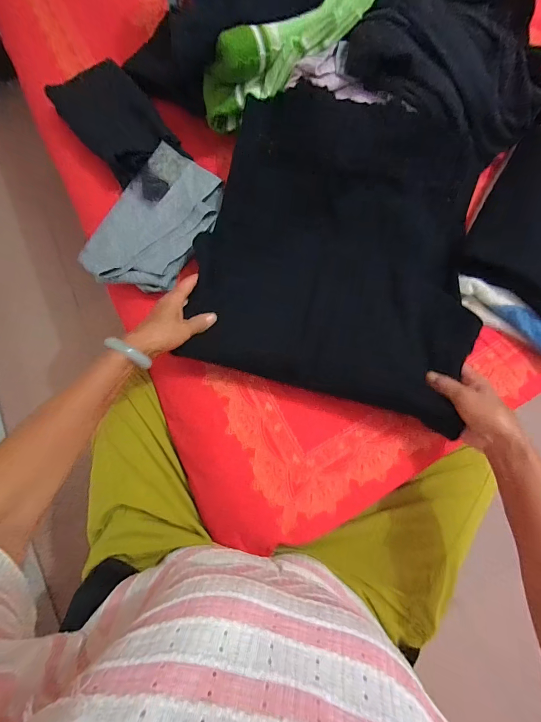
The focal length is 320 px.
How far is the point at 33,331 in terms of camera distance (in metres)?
1.046

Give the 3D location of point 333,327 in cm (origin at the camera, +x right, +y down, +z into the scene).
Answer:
(9.7, -5.3, 48.1)

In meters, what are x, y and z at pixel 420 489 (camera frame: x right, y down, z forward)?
(0.226, 0.192, 0.483)

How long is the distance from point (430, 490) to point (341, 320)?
286 millimetres

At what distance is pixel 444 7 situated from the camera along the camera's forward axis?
0.453 metres

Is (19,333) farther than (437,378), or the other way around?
(19,333)

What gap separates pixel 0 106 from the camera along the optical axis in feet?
3.866

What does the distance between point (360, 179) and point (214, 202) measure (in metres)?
0.252

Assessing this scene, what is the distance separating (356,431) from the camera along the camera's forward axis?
461mm

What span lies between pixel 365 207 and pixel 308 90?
19.5cm

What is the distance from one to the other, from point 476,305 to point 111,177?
695mm

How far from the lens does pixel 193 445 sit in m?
0.466

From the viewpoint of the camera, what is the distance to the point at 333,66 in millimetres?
469

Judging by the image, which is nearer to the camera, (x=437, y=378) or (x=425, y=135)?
(x=437, y=378)

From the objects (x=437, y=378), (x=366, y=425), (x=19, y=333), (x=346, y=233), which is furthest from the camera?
(x=19, y=333)

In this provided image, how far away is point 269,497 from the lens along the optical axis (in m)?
0.436

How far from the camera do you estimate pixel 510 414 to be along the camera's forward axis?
0.364 meters

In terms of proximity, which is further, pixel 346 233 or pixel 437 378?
pixel 346 233

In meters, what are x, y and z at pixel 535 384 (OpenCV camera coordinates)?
(0.411, 0.035, 0.487)

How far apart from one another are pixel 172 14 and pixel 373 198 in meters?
0.532

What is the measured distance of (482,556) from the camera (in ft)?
2.175

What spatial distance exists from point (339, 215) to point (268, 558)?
0.528 m

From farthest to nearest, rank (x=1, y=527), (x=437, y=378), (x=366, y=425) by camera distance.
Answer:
(x=366, y=425)
(x=437, y=378)
(x=1, y=527)
